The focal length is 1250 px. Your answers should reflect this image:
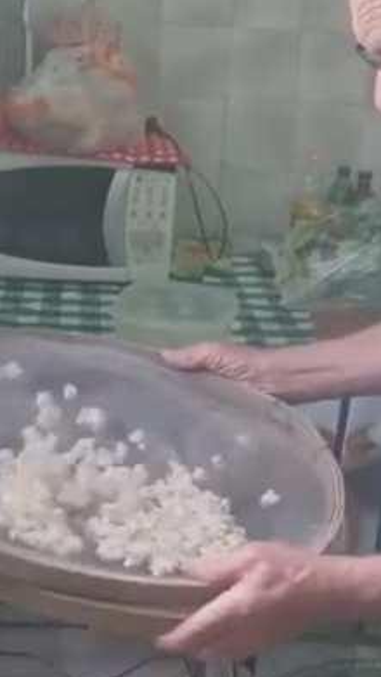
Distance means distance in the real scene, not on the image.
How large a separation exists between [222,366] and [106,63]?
1036mm

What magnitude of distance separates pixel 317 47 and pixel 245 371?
1173 mm

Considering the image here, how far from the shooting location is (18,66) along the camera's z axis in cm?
223

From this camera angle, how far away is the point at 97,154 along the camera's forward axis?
7.08ft

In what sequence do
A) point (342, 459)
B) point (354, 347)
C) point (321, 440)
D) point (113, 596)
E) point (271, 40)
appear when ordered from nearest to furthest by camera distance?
point (113, 596) → point (321, 440) → point (354, 347) → point (342, 459) → point (271, 40)

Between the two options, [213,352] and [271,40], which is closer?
[213,352]

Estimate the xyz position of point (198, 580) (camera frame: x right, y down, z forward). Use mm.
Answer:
(6, 176, 907)

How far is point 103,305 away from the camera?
2.13 metres

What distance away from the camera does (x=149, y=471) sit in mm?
1135

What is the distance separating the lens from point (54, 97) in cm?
213

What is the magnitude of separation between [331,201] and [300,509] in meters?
1.33

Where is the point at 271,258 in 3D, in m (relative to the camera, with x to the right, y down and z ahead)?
(0.15, -0.15, 2.34)

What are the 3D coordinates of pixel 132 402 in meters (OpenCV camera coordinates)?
(-0.06, 0.06, 1.23)

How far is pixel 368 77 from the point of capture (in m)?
2.36

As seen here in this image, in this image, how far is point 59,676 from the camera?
1029 mm

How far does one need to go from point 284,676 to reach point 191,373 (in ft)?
3.54

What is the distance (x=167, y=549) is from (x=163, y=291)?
1.13 meters

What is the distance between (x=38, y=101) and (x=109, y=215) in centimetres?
23

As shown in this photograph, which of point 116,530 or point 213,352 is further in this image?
point 213,352

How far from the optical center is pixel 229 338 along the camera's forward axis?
6.53 ft

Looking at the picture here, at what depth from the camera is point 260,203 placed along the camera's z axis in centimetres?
244

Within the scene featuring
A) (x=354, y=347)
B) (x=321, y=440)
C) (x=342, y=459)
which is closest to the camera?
(x=321, y=440)

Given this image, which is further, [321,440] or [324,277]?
[324,277]
